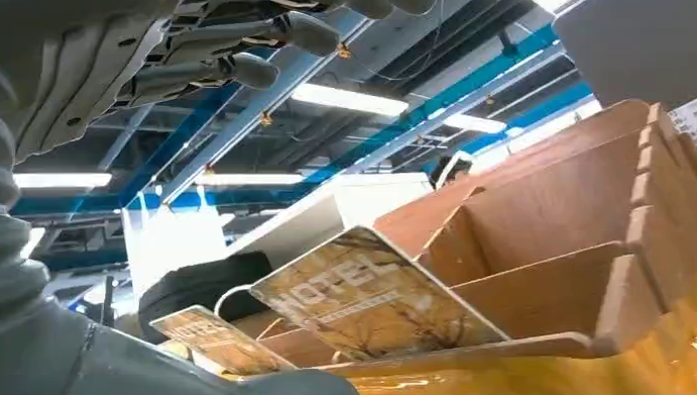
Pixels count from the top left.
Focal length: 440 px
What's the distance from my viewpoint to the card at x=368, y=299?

10.7cm.

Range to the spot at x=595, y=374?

8.2cm.

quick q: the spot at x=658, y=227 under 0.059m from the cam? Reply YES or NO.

NO.

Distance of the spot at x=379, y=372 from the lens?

11.9cm.

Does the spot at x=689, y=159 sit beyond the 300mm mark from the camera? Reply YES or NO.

NO.

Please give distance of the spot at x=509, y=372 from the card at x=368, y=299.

3.5cm.

